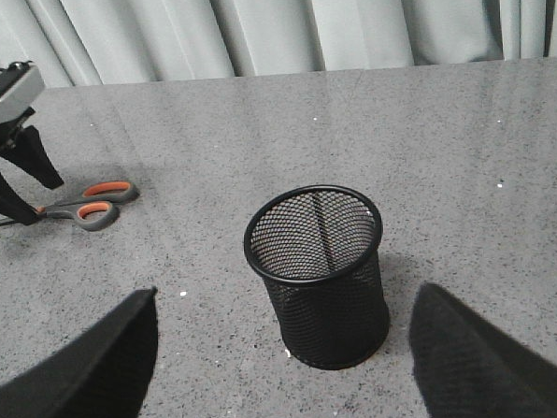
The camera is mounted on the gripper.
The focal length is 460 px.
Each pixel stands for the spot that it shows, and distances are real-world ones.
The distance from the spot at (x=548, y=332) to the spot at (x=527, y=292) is 3 centimetres.
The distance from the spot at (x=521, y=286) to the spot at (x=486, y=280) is 2 centimetres.
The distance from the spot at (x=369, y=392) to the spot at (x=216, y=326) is 13 centimetres.
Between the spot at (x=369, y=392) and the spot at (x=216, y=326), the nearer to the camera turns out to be the spot at (x=369, y=392).
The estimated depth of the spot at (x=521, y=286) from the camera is 33 centimetres.
